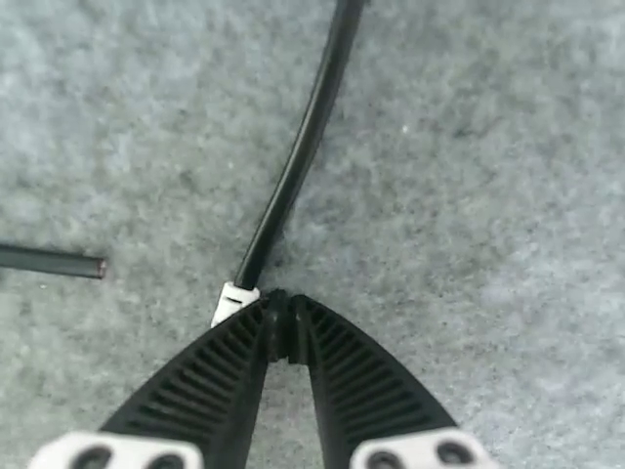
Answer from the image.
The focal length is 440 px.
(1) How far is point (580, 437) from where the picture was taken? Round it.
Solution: about 14 centimeters
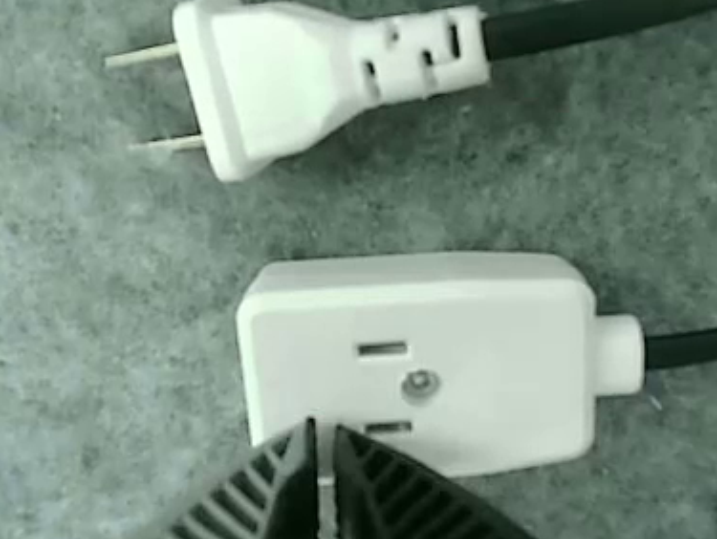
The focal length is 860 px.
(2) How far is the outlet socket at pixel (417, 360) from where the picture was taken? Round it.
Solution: about 12 centimeters
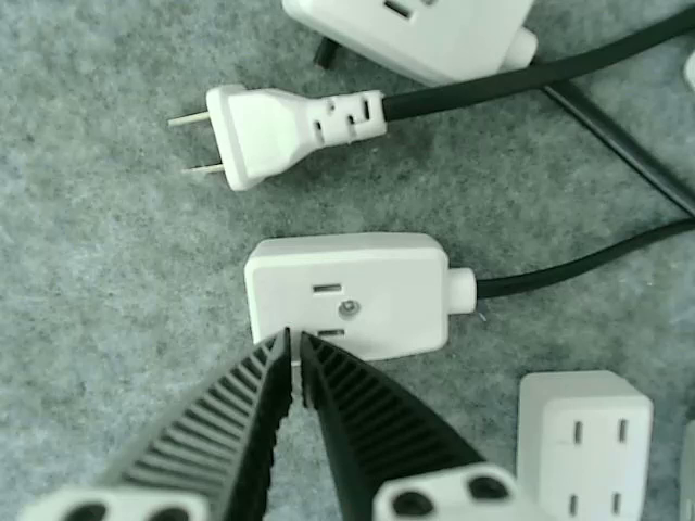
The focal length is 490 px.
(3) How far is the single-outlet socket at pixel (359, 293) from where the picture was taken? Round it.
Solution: about 12 centimeters
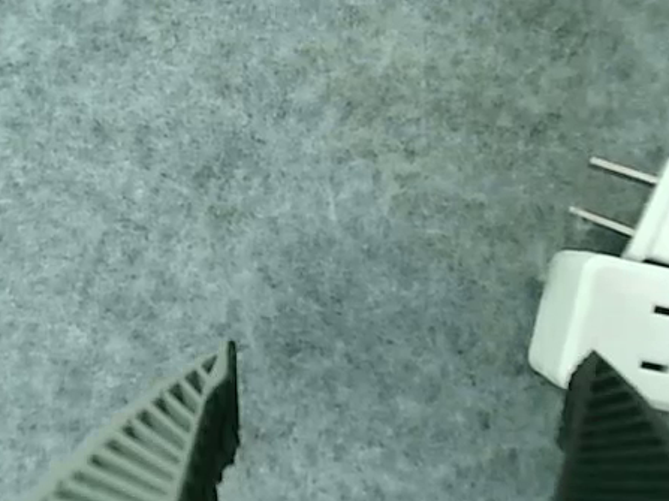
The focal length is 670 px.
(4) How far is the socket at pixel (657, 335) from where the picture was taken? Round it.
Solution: about 14 centimeters
